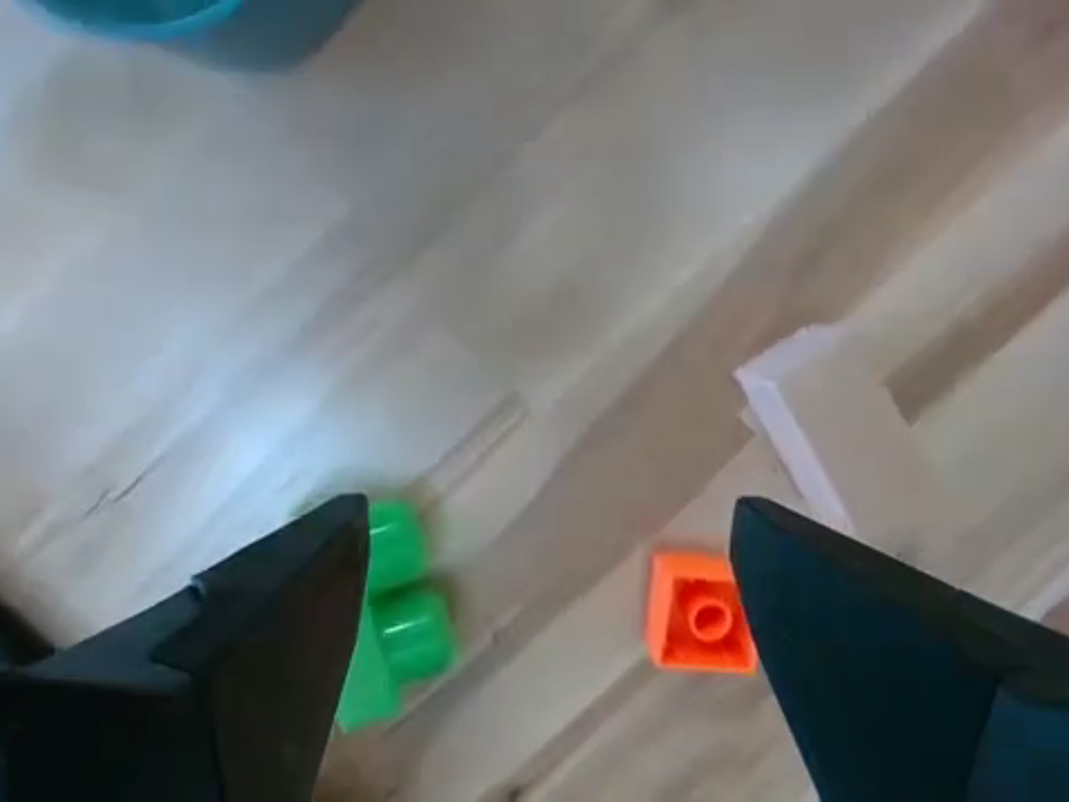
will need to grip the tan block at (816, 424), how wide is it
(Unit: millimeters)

39

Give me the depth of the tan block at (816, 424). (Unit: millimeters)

226

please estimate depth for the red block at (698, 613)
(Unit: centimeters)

23.2

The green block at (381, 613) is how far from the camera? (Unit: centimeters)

22.1

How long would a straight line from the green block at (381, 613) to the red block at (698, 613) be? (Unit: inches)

4.0

